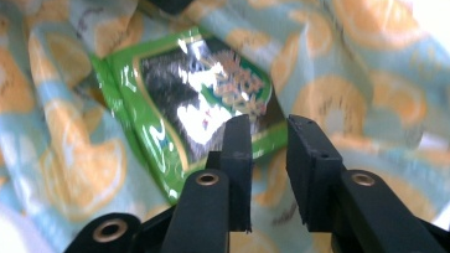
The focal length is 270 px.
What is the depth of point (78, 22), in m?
0.175
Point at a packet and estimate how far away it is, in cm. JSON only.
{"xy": [180, 83], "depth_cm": 17.5}
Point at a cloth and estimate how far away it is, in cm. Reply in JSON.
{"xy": [366, 76], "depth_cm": 16.8}
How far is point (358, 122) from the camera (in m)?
0.164
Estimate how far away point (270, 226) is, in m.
0.142
